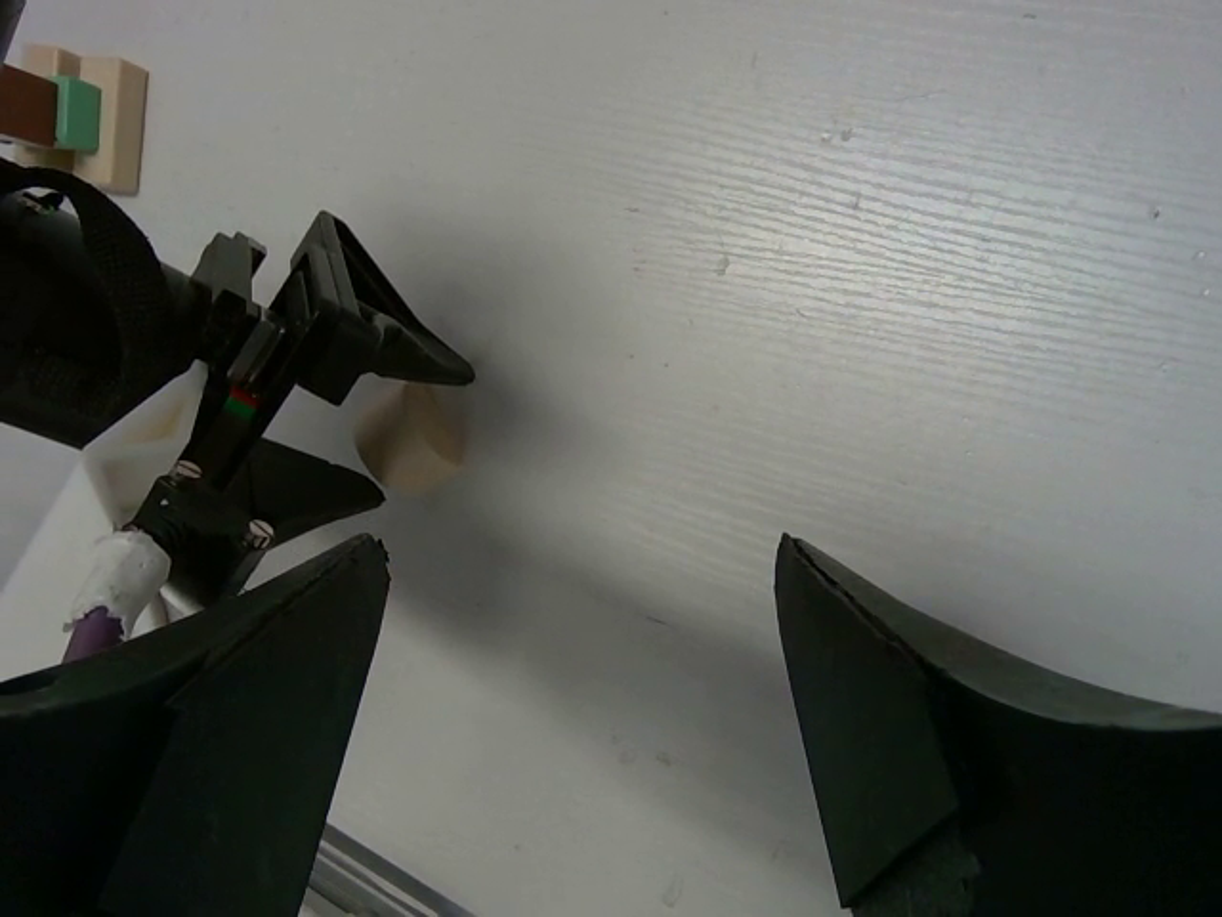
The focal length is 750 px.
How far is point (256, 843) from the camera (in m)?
0.094
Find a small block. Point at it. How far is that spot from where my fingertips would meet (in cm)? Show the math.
Where the fingertips would meet: pixel (579, 553), depth ≈ 14.9 cm
Small block: pixel (79, 106), depth ≈ 35.2 cm
Ahead = object depth − fingertip depth = 35.2 − 14.9 = 20.3 cm
Right of the fingertips ≈ -24.7 cm
Down from the fingertips ≈ -19.0 cm
Distance = √(ahead² + right² + down²) = √(20.3² + (-24.7)² + (-19.0)²) = 37.2 cm
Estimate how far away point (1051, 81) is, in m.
0.216
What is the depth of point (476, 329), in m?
0.300
